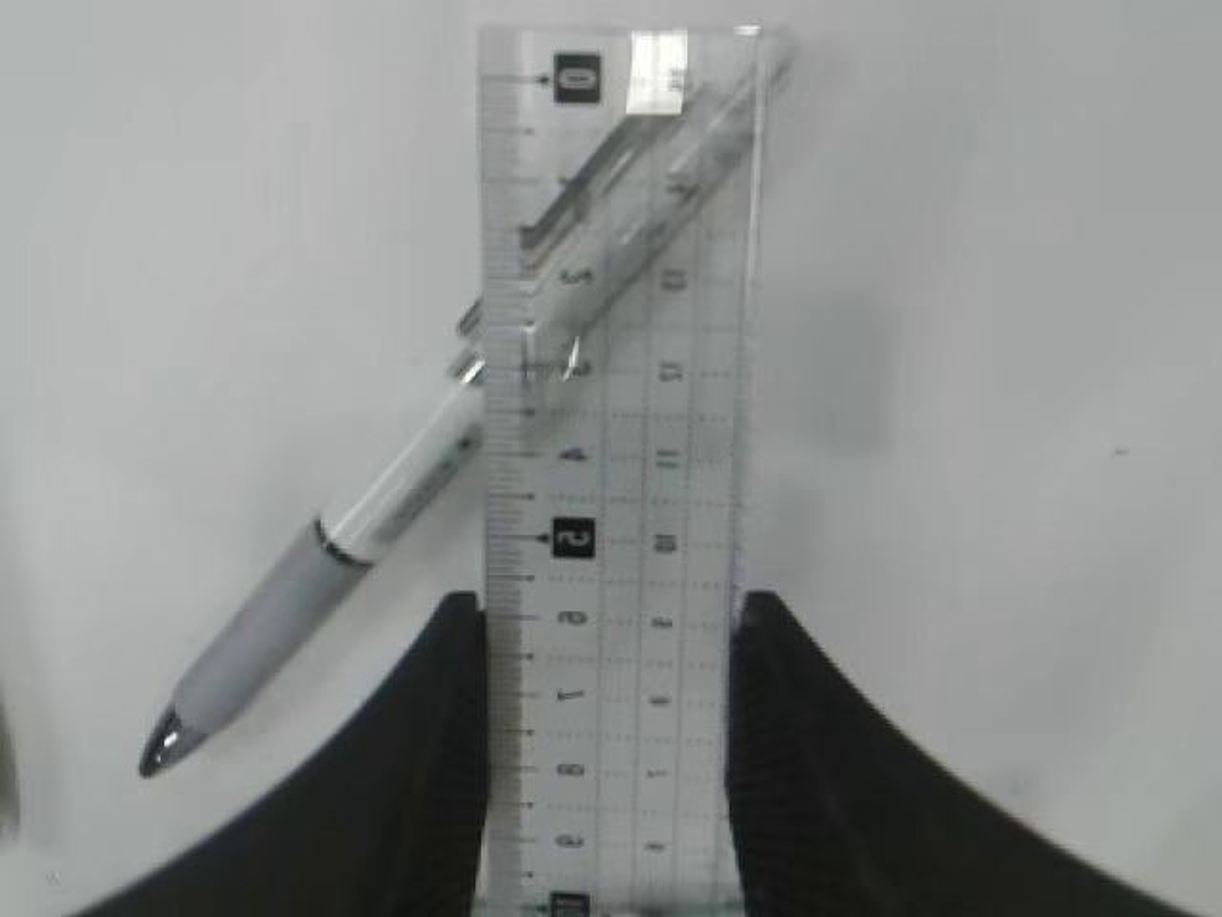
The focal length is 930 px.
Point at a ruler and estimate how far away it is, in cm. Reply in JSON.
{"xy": [617, 134], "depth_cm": 9.6}
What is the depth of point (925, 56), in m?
0.133
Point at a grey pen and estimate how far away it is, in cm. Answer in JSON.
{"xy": [354, 533], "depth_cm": 14.4}
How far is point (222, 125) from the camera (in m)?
0.140
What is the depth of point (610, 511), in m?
0.105
